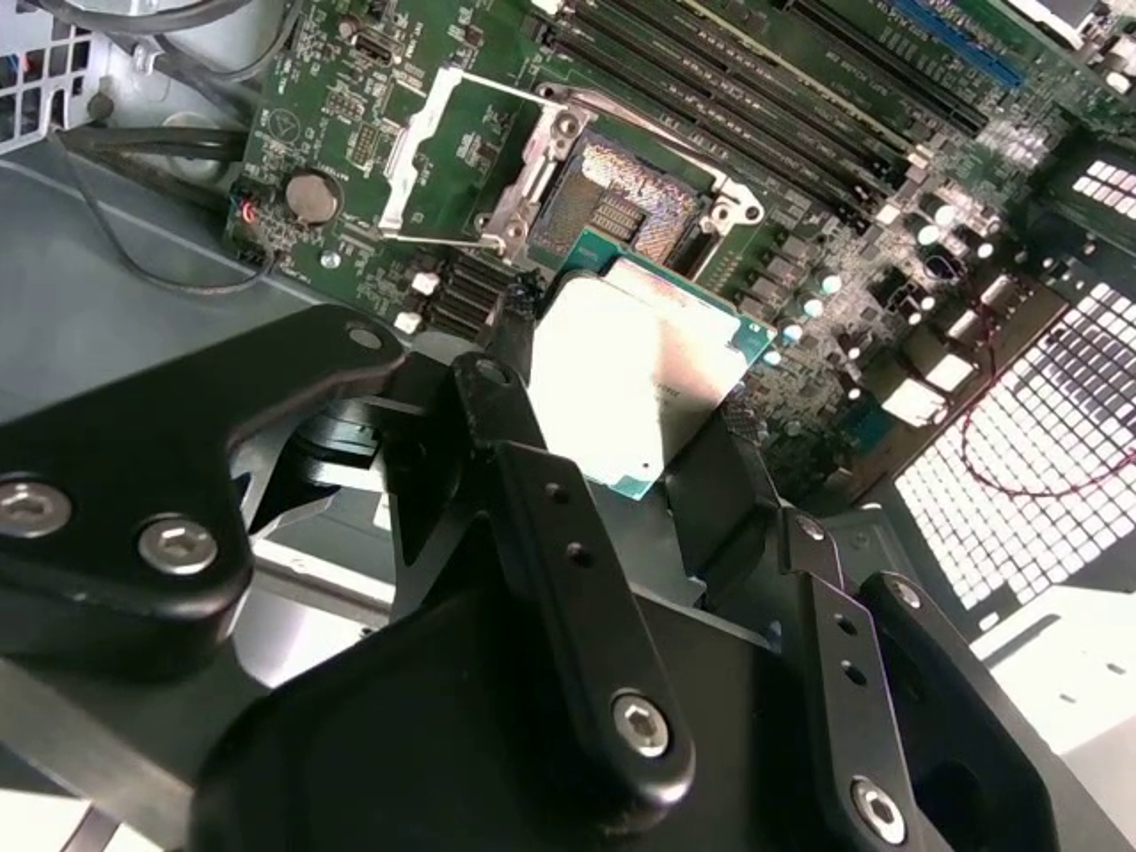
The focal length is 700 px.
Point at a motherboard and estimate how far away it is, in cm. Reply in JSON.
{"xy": [819, 167], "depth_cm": 27.4}
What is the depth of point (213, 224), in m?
0.305
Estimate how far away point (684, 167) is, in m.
0.275
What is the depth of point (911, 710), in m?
0.101
